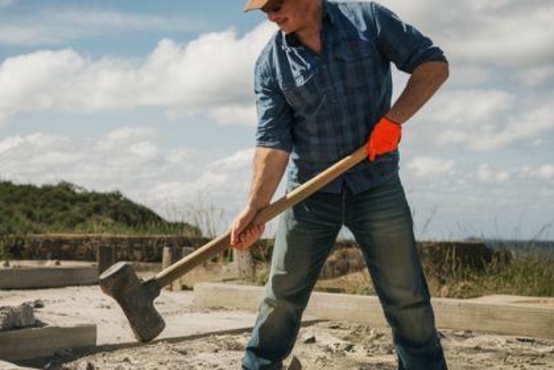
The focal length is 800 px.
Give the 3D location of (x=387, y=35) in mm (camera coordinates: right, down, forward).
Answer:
(484, -660, 3556)

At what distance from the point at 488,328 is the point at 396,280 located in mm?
3289

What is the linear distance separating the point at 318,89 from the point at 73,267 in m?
7.59

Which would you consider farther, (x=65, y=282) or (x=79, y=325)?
(x=65, y=282)

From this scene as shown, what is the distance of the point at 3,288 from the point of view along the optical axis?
32.0 ft

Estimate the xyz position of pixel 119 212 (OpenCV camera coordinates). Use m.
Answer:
(-3.95, 0.68, 19.86)

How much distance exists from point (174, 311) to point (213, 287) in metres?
0.52

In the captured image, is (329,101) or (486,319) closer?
(329,101)

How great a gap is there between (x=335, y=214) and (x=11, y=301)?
578 cm

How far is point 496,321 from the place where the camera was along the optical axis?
6510mm

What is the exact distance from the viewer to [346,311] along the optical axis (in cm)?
707

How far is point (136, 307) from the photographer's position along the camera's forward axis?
12.1 feet

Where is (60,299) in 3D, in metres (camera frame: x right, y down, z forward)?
(-2.40, 1.26, 8.73)

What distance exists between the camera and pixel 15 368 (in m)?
4.44

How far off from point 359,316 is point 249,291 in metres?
1.36

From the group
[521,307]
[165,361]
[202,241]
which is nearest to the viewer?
[165,361]

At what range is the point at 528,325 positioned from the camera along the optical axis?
251 inches

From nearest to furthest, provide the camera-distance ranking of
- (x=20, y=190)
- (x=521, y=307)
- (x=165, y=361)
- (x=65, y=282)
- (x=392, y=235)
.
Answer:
(x=392, y=235)
(x=165, y=361)
(x=521, y=307)
(x=65, y=282)
(x=20, y=190)

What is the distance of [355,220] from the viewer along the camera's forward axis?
3.64 m

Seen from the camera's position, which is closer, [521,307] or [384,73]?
[384,73]

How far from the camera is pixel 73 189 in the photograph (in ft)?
69.9

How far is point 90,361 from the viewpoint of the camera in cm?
524

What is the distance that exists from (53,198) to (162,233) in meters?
7.72
